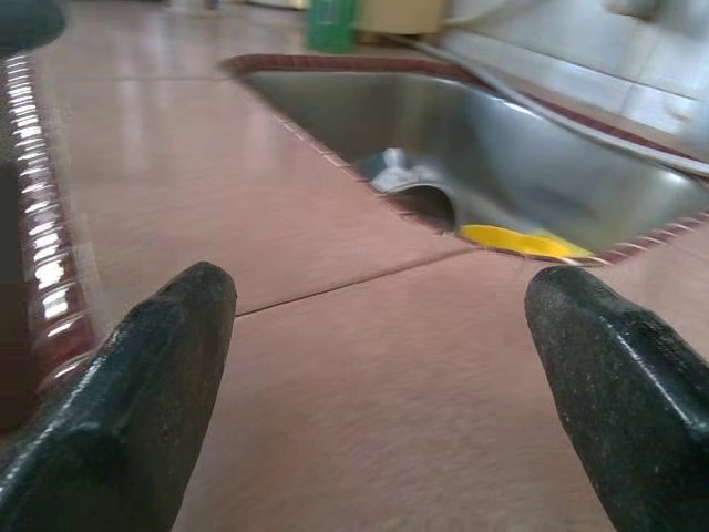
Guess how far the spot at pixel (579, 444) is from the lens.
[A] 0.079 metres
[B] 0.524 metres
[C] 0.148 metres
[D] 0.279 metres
A
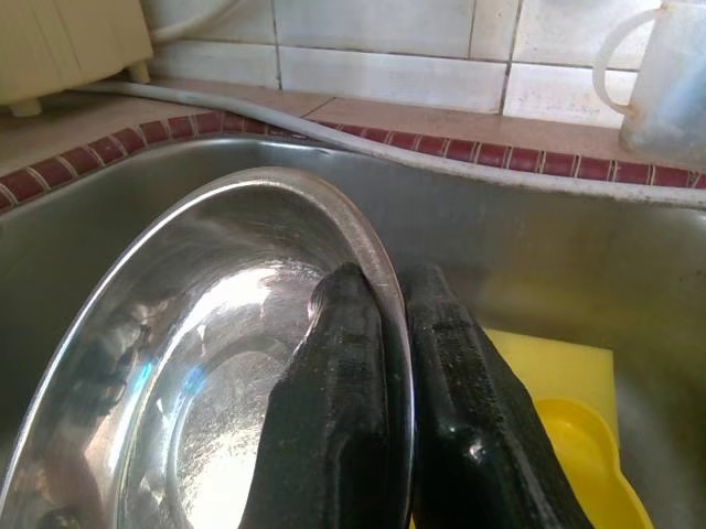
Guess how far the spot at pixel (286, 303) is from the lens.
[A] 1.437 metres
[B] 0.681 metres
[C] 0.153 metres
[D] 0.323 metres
C
